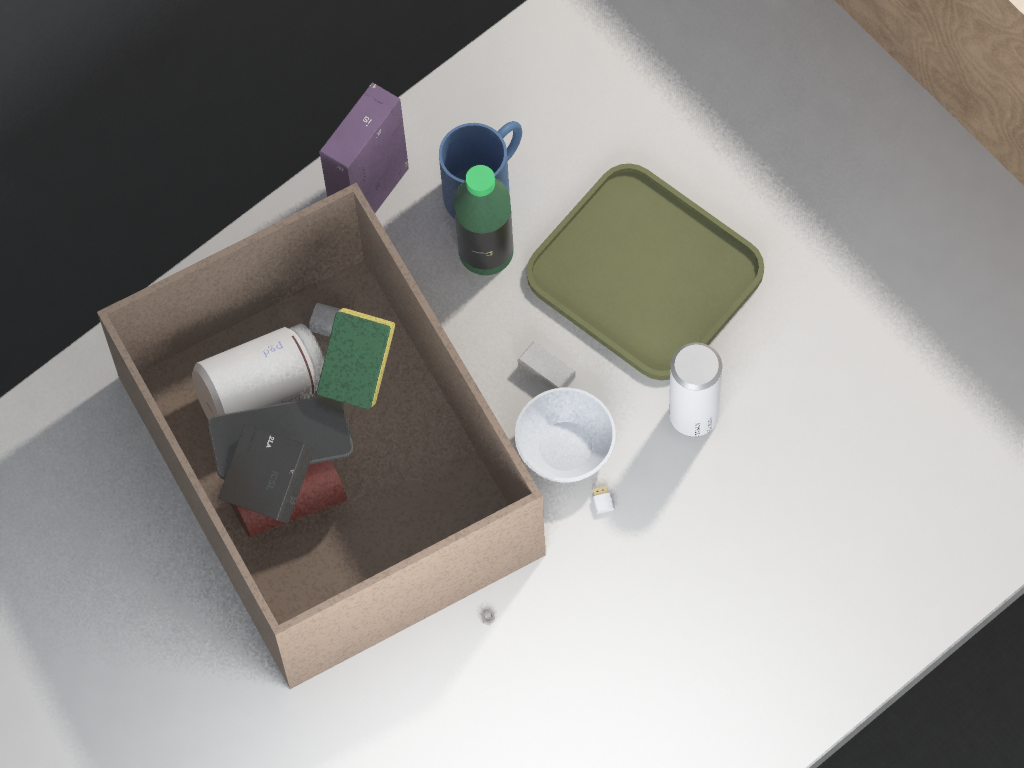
### What depth does the camera see the sponge seen at x=355, y=358 at? Report lengths in cm. Roughly is fine.
roughly 361 cm

### i need the depth for the bowl seen at x=565, y=434
Report lengths in cm. Roughly is fine.
roughly 373 cm

### Estimate the distance between the camera and the surface at x=466, y=34. Report lengths in cm. Roughly is fine.
roughly 446 cm

### The phone seen at x=289, y=422 — depth? Report lengths in cm. Roughly is fine.
roughly 363 cm

